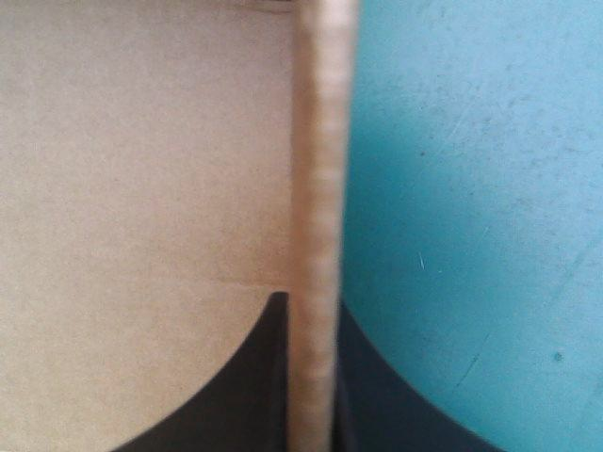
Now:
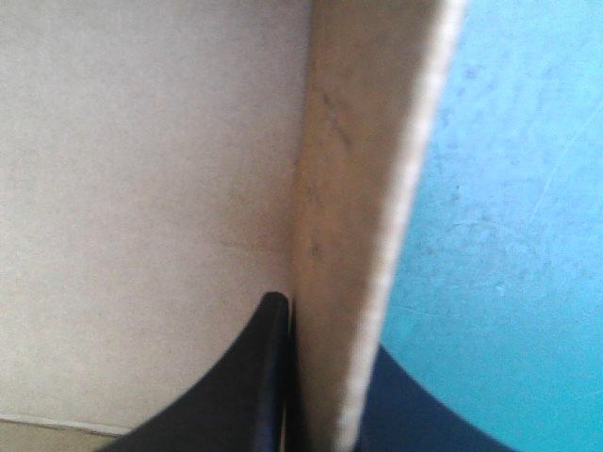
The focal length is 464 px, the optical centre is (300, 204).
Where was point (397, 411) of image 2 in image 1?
on the gripper
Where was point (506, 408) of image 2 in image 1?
hidden
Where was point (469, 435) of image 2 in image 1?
on the gripper
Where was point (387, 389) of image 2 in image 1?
on the gripper
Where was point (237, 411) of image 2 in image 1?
on the gripper
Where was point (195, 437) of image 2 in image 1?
on the gripper
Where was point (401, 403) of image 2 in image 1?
on the gripper
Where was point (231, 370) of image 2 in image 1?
on the gripper
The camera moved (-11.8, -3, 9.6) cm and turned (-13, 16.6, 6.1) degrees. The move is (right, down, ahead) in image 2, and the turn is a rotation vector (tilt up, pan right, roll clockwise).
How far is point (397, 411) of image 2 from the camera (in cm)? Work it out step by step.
In image 1: it moves with the camera, so can't triangulate
Depth by eye ≈ 7.0 cm
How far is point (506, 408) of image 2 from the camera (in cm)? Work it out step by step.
In image 1: hidden, so can't triangulate
Depth by eye ≈ 17.5 cm
